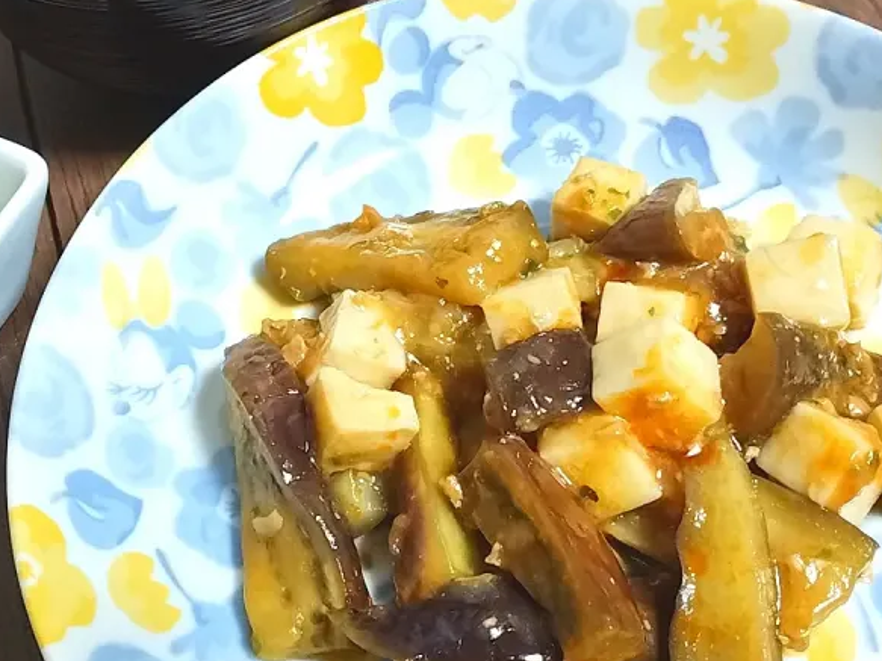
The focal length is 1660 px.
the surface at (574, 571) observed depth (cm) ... 29.9
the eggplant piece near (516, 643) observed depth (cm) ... 30.3
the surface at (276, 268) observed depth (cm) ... 37.0
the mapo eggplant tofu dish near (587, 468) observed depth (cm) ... 31.5
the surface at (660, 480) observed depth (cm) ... 31.7
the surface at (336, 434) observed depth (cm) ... 32.0
